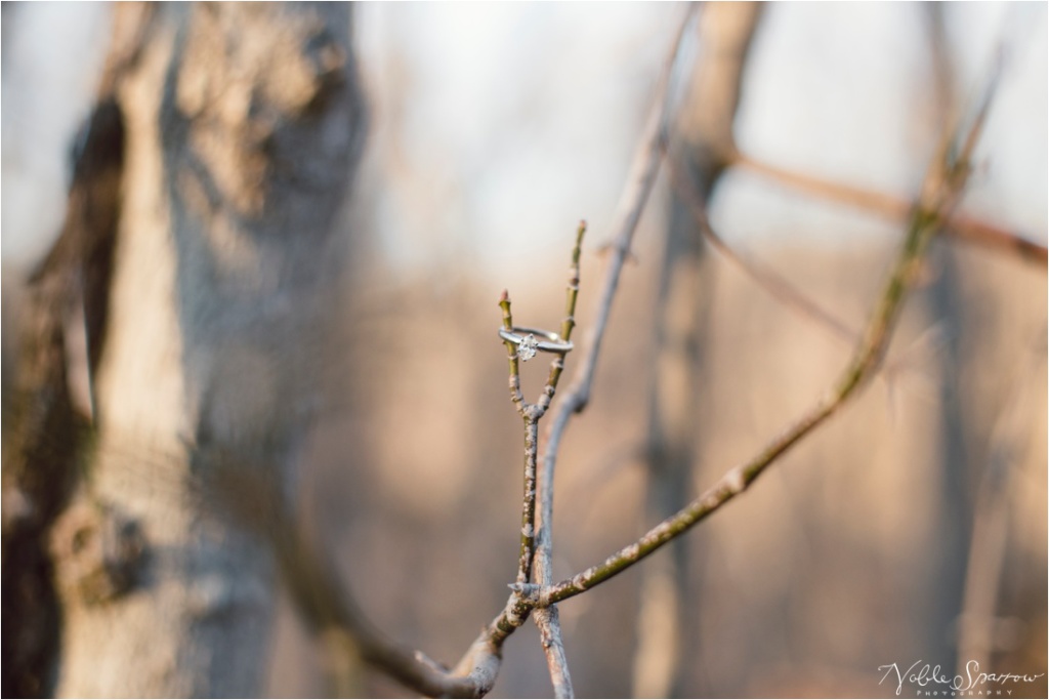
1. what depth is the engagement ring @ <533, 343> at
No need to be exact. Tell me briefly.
The engagement ring @ <533, 343> lies at roughly 0.31 meters from the camera.
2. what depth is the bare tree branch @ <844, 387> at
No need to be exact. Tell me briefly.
The bare tree branch @ <844, 387> lies at roughly 0.31 meters from the camera.
